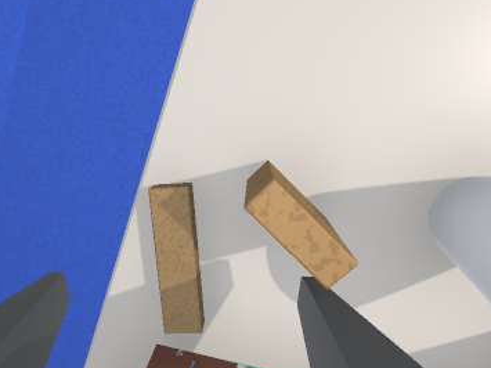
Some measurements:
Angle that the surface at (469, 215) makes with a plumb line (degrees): 8
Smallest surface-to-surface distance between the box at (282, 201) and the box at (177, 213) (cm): 2.6
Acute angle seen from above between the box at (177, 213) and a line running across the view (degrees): 86
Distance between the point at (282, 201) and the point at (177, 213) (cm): 6.2
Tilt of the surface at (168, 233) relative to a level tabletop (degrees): 0
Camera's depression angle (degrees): 79
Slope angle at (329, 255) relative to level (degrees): 0
